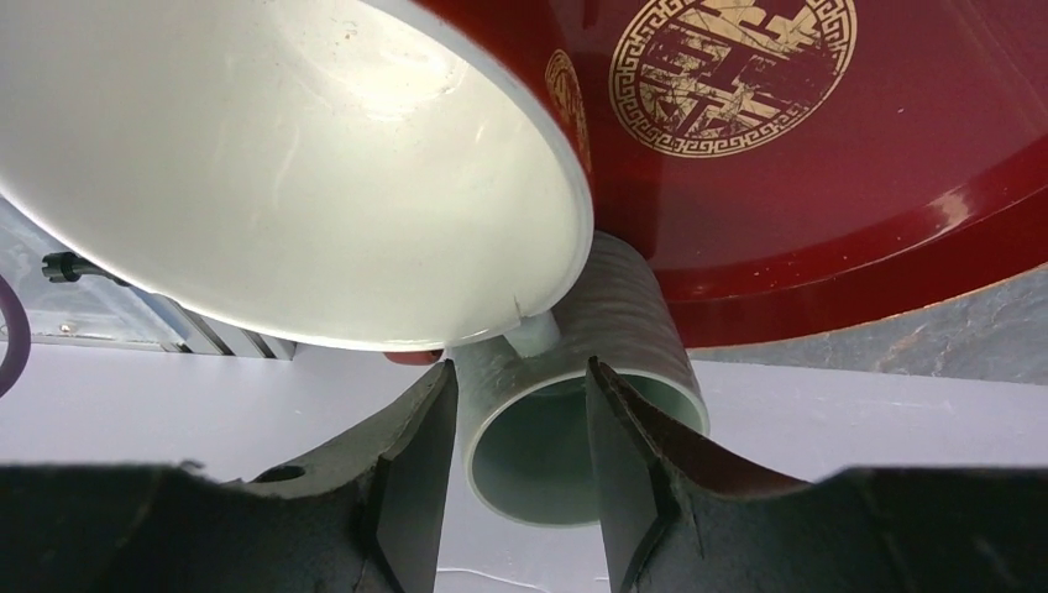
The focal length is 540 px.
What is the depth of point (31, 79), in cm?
10.0
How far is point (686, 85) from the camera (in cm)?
17.0
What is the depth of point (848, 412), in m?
0.375
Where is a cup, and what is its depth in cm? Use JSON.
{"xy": [496, 371], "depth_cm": 17.8}
